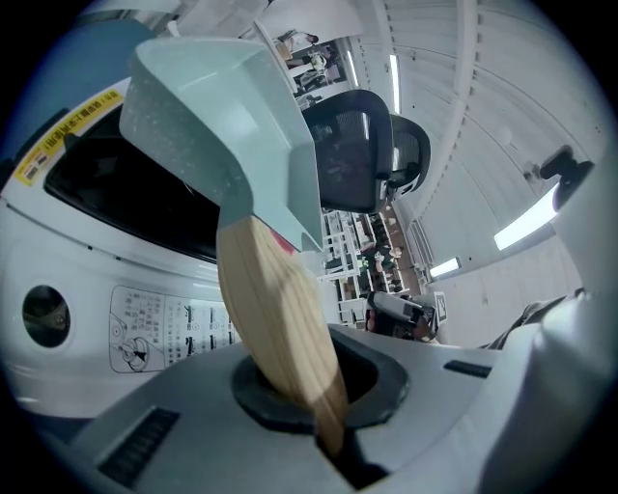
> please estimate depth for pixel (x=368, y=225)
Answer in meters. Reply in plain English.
From where the picture was taken, pixel (x=368, y=225) is about 4.229 m away.
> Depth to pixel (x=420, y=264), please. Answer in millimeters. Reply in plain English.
Relative to the camera, pixel (x=420, y=264) sits at a depth of 3529 mm.
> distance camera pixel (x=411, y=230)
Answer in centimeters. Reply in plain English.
From where the picture was taken, pixel (x=411, y=230) is about 372.9 cm away.
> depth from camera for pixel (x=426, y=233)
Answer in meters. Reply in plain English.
Relative to the camera, pixel (x=426, y=233) sits at a depth of 3.335 m.
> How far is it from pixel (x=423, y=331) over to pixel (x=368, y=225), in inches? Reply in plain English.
As the crow flies, pixel (x=423, y=331) to pixel (x=368, y=225) is 173.5 in.
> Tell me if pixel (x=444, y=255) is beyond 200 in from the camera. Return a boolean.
false
